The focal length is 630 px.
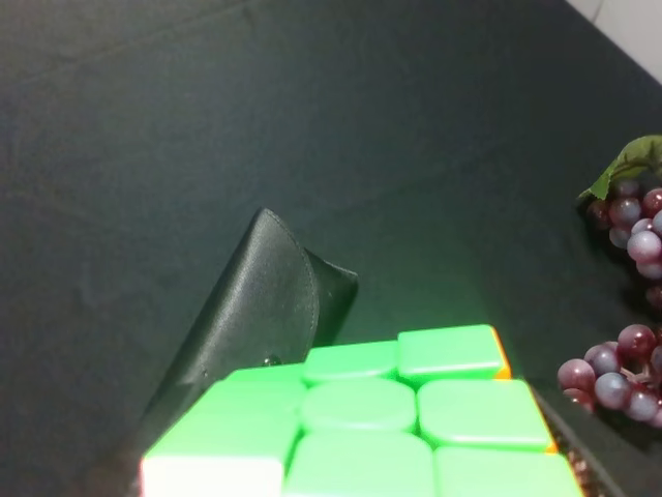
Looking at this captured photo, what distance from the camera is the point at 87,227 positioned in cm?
38.5

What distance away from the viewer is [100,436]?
1.071 ft

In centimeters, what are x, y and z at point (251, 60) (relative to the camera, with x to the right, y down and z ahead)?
(-5.9, -13.7, 45.9)

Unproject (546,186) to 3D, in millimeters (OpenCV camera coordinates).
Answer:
(141, -42, 418)

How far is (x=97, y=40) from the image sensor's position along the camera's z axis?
0.458 meters

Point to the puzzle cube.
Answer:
(393, 414)

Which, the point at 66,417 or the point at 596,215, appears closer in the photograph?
the point at 66,417

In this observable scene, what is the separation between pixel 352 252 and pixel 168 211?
0.117 metres

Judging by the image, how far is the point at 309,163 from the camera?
0.417m

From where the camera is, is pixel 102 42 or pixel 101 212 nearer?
pixel 101 212

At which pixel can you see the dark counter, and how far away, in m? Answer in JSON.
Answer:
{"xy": [207, 124], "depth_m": 0.428}

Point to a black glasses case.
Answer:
(260, 299)

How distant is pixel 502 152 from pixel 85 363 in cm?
29.3

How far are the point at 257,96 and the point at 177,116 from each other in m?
0.056

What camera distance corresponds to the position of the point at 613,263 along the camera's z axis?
39.2cm

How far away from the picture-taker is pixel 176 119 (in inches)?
16.87

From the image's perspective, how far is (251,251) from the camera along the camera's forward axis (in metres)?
0.343

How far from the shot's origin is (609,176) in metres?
0.368

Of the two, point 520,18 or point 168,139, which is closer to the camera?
point 168,139

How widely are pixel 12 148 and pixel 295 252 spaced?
0.674 ft
